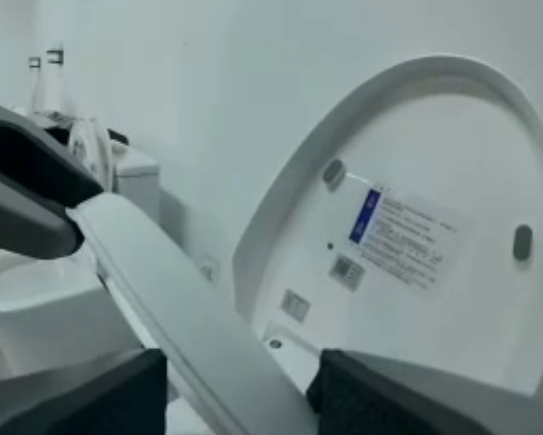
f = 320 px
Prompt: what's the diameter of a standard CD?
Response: 120 mm

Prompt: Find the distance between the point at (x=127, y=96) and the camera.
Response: 106.0 cm.

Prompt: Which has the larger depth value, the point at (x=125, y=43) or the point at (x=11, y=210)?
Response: The point at (x=125, y=43).

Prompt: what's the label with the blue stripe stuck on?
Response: inside of the toilet lid

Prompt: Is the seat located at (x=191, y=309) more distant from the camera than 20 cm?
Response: No.

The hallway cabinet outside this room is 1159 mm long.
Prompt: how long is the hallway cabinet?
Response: The hallway cabinet is 1159 mm long.

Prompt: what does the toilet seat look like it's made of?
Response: It looks like white plastic.

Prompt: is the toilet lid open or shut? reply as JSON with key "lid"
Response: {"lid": "open"}

